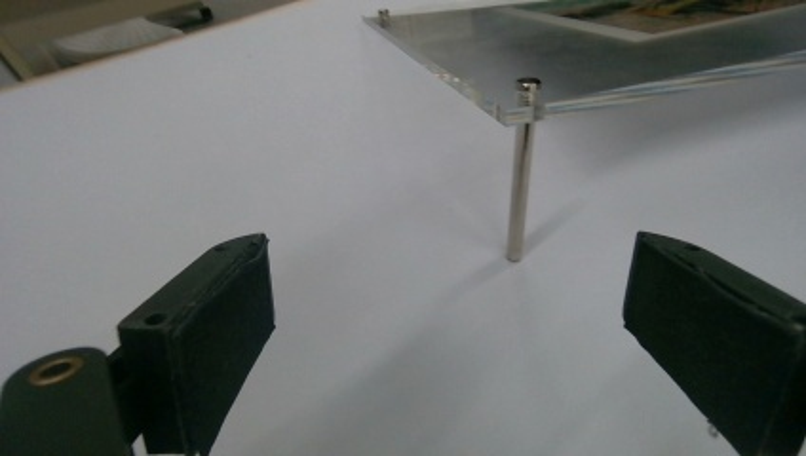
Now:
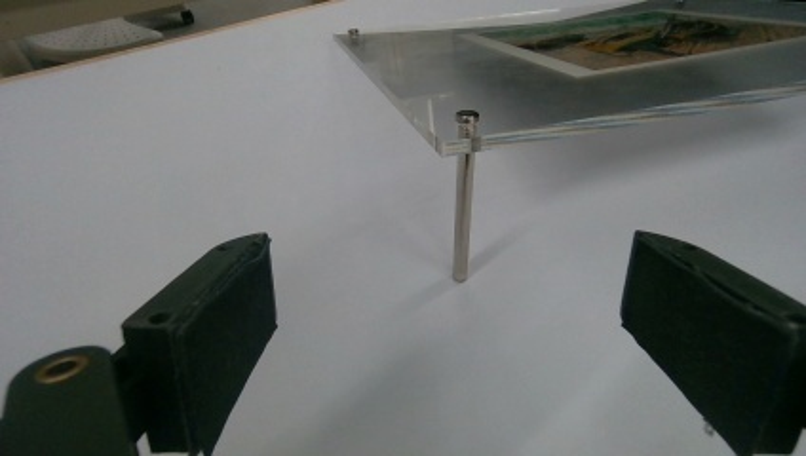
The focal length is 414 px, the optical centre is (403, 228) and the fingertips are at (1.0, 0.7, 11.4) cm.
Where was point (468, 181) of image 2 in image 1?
[527, 154]
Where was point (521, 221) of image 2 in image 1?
[577, 197]
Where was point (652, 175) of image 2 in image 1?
[713, 146]
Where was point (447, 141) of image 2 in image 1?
[508, 110]
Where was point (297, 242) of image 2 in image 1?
[332, 228]
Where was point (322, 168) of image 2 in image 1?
[359, 151]
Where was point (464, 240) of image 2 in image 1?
[521, 217]
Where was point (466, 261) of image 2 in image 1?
[522, 239]
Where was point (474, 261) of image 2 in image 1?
[529, 239]
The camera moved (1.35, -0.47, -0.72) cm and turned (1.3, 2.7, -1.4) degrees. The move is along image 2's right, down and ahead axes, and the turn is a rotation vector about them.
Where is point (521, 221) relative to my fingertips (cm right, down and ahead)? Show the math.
Same point in image 1: (577, 197)
Lens distortion: small
With the camera's turn undone = (577, 197) rotated by (-1.3, -2.7, 1.4) degrees = (555, 211)
Parallax in x = 555 - 521 = 34 px
Pixels from centre = 555 - 403 = 152 px
Depth = (focal length × move right - pixels from centre × move ahead) / parallax = (414 × 1.35 - 152 × (-0.72)) / 34 = (558.9 - (-109.44)) / 34 = 668.34 / 34 = 19.7 cm
Right of the camera = (x - centre x) × depth / focal length = (521 - 403) × 19.7 / 414 = 5.6 cm
Down from the camera = (y - centre y) × depth / focal length = (221 - 228) × 19.7 / 414 = -0.3 cm
From the fingertips = (right, down, depth) - fingertips = (5.6, -0.3, 19.7) - (1.0, 0.7, 11.4) = (4.6, -1.0, 8.3) cm
Between the fingers? no
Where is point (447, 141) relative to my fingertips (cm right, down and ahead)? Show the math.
Same point in image 1: (508, 110)
Lens distortion: small
With the camera's turn undone = (508, 110) rotated by (-1.3, -2.7, 1.4) degrees = (490, 124)
Parallax in x = 490 - 447 = 43 px
Pixels from centre = 490 - 403 = 87 px
Depth = (focal length × move right - pixels from centre × move ahead) / parallax = (414 × 1.35 - 87 × (-0.72)) / 43 = (558.9 - (-62.64)) / 43 = 621.54 / 43 = 14.5 cm
Right of the camera = (x - centre x) × depth / focal length = (447 - 403) × 14.5 / 414 = 1.5 cm
Down from the camera = (y - centre y) × depth / focal length = (141 - 228) × 14.5 / 414 = -3.0 cm
From the fingertips = (right, down, depth) - fingertips = (1.5, -3.0, 14.5) - (1.0, 0.7, 11.4) = (0.5, -3.7, 3.1) cm
Between the fingers? no
